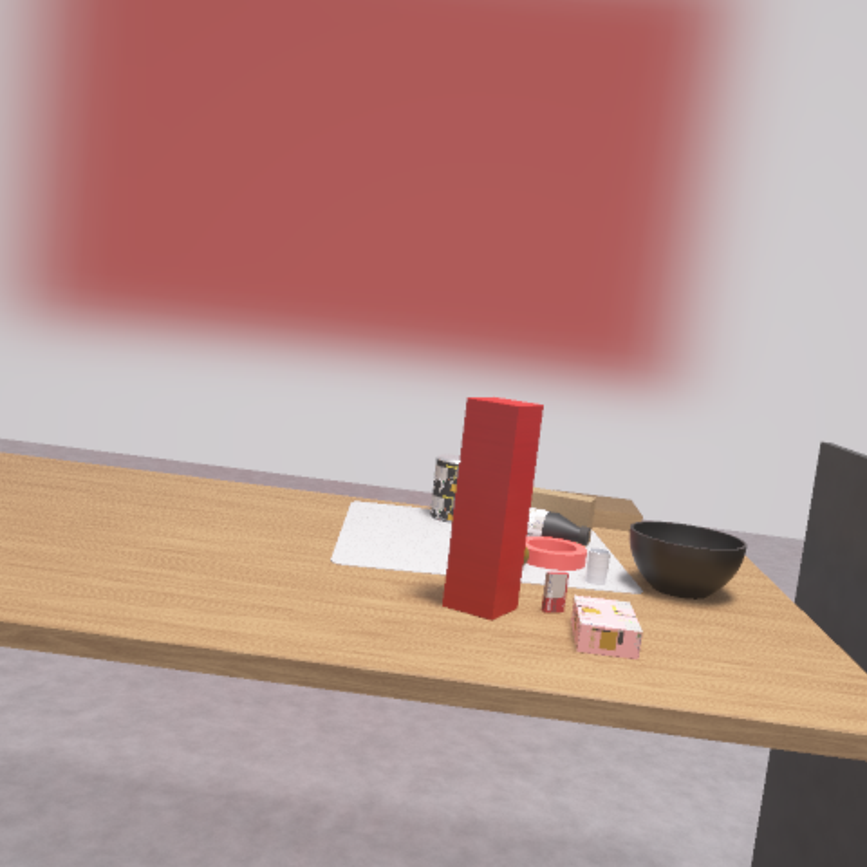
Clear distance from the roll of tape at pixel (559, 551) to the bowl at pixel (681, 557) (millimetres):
75
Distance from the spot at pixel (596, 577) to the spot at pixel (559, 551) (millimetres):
151
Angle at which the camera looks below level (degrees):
7
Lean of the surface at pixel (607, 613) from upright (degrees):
90
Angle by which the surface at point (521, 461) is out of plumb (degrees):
1
